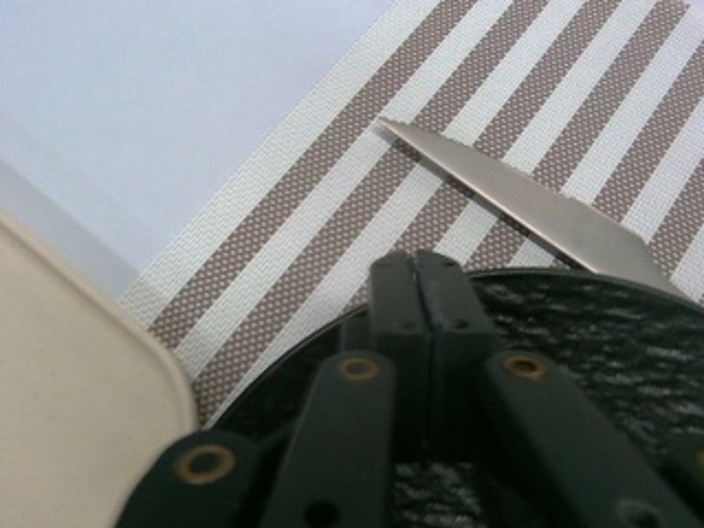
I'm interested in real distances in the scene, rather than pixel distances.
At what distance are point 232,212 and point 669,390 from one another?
0.461 ft

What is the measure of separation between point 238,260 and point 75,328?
0.176 ft

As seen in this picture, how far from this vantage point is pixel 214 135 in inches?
6.72

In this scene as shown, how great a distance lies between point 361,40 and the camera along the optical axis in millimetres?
181

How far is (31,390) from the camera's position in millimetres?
146

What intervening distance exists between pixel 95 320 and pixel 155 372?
2.6cm

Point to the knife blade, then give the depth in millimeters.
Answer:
[518,199], 161 millimeters

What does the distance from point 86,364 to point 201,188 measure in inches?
2.60

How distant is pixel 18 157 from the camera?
0.170m

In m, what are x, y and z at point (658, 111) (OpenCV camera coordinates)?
(0.113, -0.056, 0.171)

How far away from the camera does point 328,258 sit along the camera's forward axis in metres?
0.157

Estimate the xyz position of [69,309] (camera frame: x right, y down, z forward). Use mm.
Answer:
(-88, 14, 152)

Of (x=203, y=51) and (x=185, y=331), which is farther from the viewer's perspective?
(x=203, y=51)

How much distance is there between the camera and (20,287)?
0.507ft

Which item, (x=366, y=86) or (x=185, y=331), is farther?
(x=366, y=86)

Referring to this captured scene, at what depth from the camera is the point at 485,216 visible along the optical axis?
16.1cm

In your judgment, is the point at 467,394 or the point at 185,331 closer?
the point at 467,394

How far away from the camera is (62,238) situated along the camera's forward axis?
16.1cm
